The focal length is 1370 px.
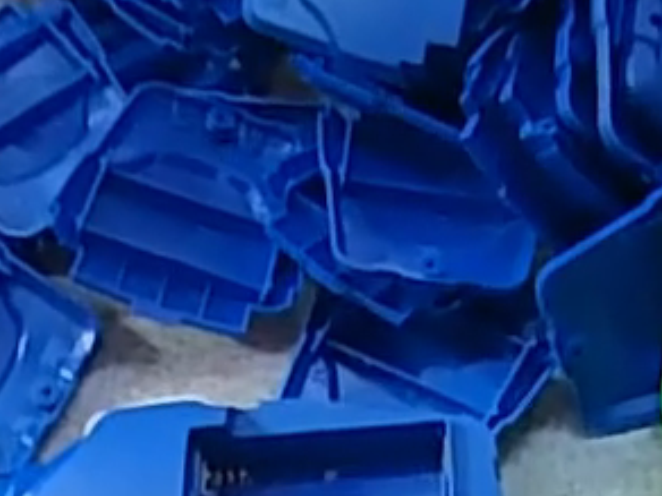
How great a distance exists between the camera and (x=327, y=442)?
30.3cm

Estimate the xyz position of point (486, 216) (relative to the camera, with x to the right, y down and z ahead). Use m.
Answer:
(0.039, -0.008, 0.340)

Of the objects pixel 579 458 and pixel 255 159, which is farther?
pixel 255 159

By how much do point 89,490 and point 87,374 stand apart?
0.177ft

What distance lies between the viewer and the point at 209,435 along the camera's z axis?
296 mm

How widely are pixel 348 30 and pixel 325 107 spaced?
20 millimetres

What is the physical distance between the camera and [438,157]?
349 millimetres

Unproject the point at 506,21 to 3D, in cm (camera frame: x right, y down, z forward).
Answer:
(4.2, -5.4, 33.1)

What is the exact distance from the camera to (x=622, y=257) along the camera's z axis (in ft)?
1.042

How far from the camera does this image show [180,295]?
33.2 centimetres

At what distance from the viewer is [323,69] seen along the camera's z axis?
353 millimetres

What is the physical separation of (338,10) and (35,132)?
8.5 cm

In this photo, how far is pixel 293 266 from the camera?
33.7 centimetres

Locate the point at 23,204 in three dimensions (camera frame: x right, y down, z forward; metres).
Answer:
(-0.078, -0.011, 0.351)

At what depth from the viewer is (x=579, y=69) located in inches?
12.53

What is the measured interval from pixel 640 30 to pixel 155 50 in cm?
12.9

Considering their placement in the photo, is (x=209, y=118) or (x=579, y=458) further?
(x=209, y=118)

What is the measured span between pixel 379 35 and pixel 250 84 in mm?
52

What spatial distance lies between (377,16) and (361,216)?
0.050 meters

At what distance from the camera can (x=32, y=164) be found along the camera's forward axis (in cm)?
35.7
